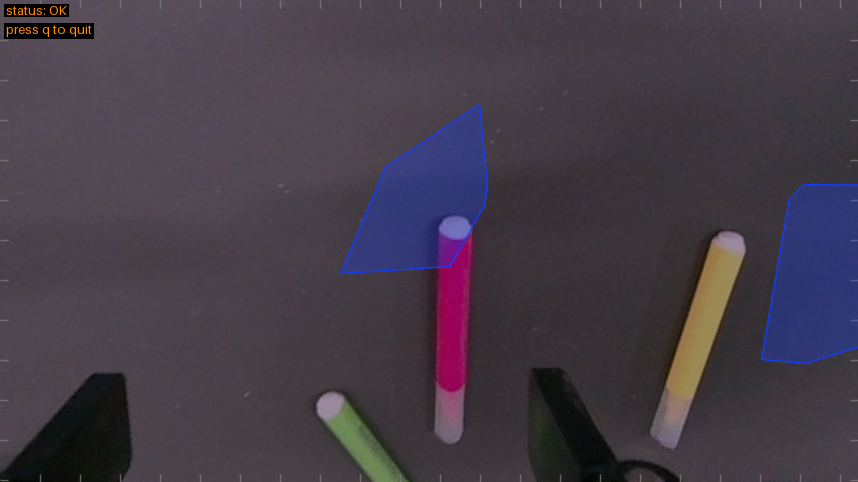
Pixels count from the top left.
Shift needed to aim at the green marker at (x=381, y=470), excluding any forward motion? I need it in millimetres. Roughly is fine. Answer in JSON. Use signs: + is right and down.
{"right_mm": 13, "down_mm": 128}

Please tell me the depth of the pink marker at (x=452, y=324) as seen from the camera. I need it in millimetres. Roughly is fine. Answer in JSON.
{"value_mm": 340}

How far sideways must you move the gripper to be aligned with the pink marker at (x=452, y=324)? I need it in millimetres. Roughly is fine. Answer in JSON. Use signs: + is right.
{"right_mm": 48}

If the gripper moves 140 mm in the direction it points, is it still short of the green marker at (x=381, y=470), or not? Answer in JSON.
{"value": true}

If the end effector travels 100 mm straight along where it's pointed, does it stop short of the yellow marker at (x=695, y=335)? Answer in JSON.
{"value": true}

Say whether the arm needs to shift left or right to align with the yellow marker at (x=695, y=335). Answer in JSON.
{"value": "right"}

